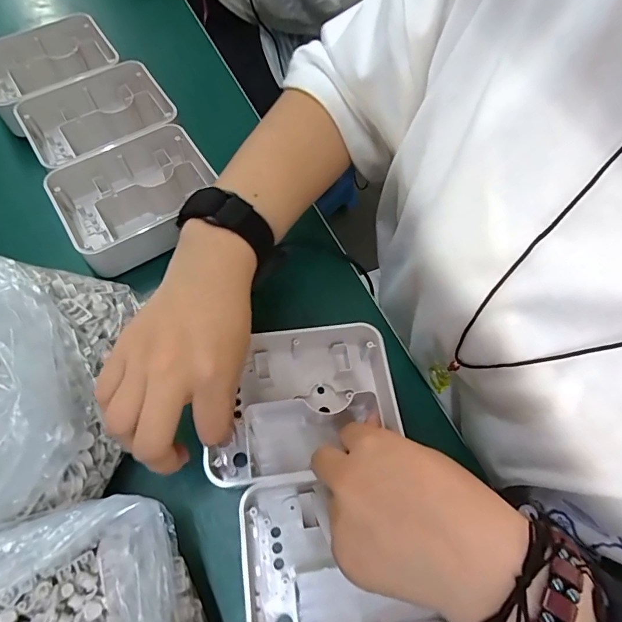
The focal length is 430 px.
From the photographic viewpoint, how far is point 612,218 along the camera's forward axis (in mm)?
170

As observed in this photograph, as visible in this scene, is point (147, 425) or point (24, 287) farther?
point (24, 287)

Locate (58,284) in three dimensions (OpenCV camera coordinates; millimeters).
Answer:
(-178, -19, 298)

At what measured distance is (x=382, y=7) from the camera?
253 mm

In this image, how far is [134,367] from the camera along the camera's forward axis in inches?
9.01

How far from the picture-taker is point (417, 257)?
265 millimetres

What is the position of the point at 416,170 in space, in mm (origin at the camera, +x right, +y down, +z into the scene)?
(63, -85, 262)

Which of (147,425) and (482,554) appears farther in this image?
(147,425)

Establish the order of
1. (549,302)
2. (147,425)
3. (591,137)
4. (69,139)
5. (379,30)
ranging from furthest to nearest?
(69,139)
(379,30)
(147,425)
(549,302)
(591,137)

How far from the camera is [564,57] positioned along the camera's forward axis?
17.2 cm

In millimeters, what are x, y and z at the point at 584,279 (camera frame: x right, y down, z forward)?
(114, -13, 182)

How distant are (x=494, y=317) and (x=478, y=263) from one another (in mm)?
28

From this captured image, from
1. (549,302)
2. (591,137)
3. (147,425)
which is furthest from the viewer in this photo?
(147,425)

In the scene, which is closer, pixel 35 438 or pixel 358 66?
pixel 35 438

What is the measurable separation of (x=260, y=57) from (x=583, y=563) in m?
0.81

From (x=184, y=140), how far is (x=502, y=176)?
297 mm

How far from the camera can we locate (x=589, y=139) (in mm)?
171

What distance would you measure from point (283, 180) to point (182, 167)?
0.11 m

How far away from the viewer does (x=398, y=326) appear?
13.52 inches

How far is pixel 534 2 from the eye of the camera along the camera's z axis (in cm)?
17.8

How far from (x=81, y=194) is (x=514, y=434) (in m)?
0.39

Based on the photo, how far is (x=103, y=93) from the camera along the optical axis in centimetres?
42.4

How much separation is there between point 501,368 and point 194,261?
185 millimetres
